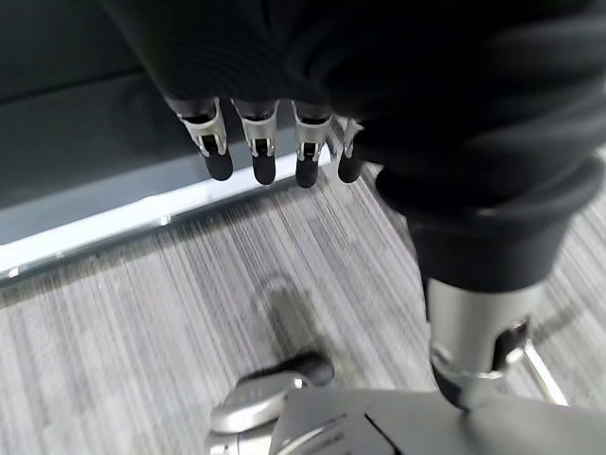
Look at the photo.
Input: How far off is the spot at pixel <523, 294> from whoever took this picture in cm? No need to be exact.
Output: about 6 cm
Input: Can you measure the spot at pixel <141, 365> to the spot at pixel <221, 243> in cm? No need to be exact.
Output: about 27 cm
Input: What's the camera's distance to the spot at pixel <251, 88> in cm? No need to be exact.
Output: about 8 cm
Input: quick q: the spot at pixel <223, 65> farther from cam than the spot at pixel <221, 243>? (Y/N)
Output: N
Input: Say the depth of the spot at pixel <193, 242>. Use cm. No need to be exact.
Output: about 62 cm
